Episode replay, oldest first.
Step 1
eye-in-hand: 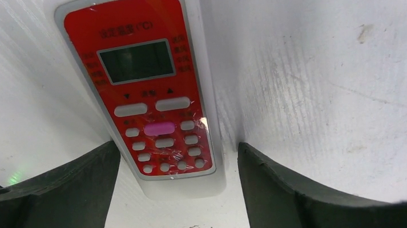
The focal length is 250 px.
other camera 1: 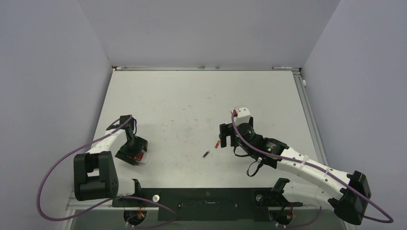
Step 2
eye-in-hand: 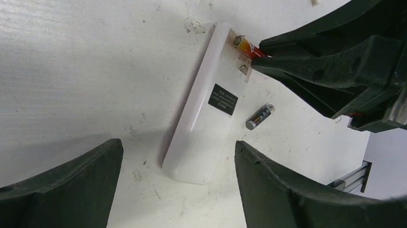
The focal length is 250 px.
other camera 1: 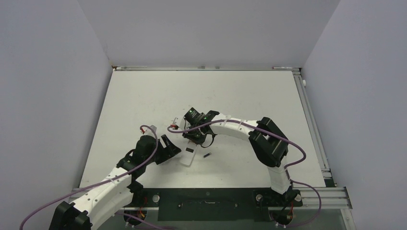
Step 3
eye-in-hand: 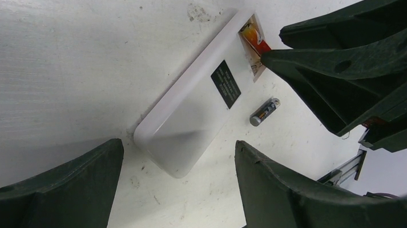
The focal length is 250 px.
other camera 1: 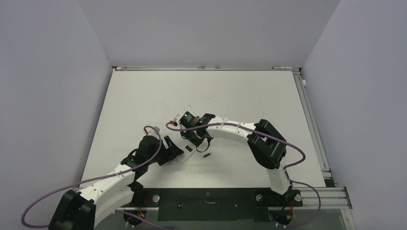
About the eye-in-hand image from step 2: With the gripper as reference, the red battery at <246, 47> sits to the right.
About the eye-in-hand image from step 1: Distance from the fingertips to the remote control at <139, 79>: 6.1 cm.
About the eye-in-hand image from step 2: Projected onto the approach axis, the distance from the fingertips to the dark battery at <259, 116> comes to 8.7 cm.
